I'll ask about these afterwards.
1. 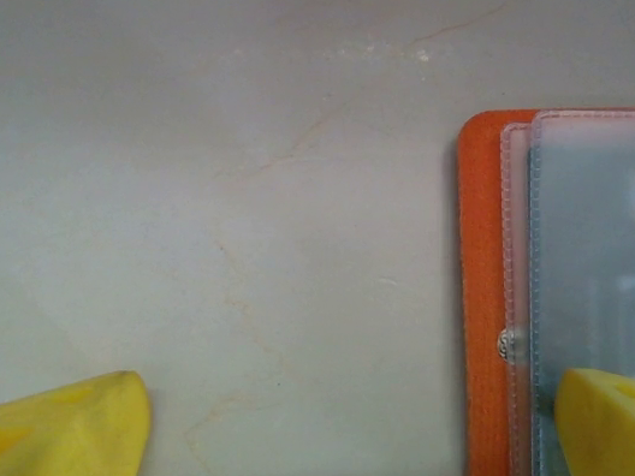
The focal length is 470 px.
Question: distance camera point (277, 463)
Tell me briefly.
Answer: The camera is 100 mm from point (277, 463).

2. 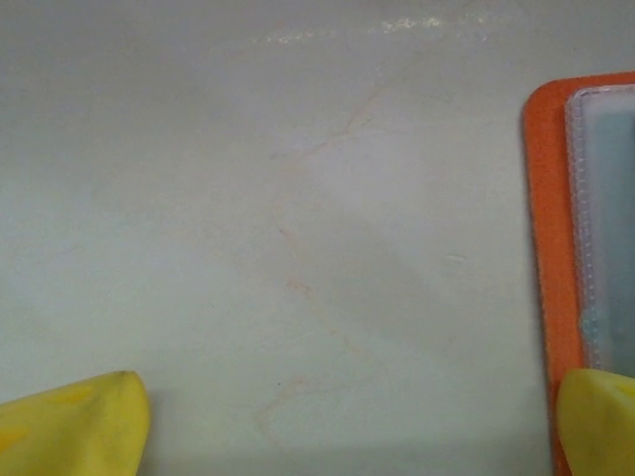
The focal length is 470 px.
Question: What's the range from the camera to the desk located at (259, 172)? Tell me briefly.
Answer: It's roughly 104 mm from the lens.

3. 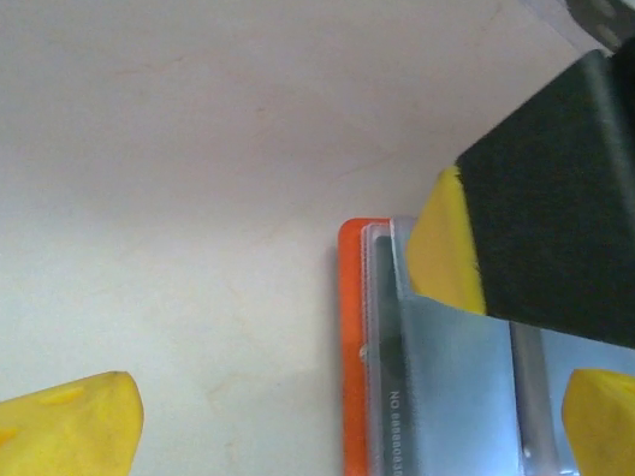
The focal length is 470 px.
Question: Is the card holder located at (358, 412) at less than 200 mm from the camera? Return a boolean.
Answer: True

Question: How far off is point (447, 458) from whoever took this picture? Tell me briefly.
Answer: Somewhere near 158 mm.

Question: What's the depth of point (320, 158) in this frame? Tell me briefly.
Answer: Maybe 204 mm.

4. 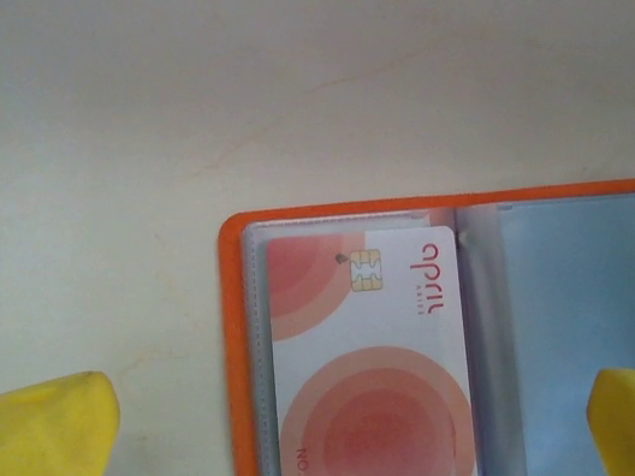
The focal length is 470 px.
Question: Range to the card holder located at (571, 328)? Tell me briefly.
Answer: The card holder located at (571, 328) sits about 139 mm away.

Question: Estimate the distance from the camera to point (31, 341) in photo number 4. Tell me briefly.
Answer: 129 mm, roughly.

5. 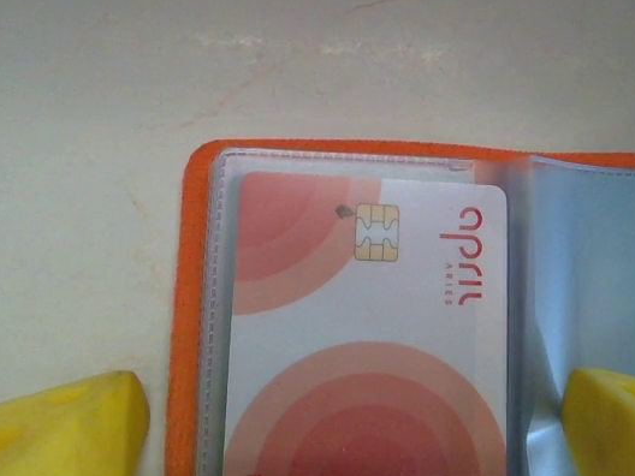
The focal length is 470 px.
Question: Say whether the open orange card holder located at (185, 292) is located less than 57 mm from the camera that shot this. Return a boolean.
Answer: False

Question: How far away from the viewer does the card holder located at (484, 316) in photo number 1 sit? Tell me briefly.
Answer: 102 mm, roughly.

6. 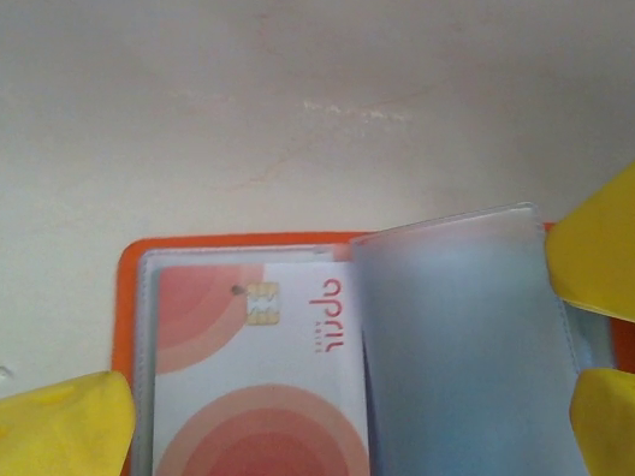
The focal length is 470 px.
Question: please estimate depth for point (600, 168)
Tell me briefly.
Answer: Estimated at 167 mm.

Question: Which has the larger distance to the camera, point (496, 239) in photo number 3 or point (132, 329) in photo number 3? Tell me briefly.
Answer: That would be point (132, 329) in photo number 3.

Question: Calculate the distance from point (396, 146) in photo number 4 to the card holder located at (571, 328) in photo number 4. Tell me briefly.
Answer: They're about 77 mm apart.

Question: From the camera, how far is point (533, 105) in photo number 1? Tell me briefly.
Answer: It's roughly 109 mm from the lens.

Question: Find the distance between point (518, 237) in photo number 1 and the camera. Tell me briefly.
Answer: Its depth is about 100 mm.

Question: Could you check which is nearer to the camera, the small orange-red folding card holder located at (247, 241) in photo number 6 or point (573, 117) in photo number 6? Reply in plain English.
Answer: The small orange-red folding card holder located at (247, 241) in photo number 6, by the look of it.

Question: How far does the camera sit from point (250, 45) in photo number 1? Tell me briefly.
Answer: The depth is 108 mm.

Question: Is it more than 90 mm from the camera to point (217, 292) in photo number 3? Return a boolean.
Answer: True

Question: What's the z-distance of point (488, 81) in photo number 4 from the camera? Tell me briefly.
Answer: Roughly 153 mm.

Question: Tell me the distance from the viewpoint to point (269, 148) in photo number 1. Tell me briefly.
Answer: 106 mm, roughly.

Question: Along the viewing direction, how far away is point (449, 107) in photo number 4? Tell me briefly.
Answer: 151 mm, roughly.

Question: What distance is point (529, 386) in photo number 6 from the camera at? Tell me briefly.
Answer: Approximately 125 mm.

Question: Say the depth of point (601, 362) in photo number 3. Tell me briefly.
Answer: I'd say 175 mm.

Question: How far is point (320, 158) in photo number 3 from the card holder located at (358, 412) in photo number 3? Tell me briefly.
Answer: I'd say 104 mm.

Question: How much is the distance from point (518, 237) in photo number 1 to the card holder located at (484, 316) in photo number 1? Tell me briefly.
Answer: The distance is about 19 mm.

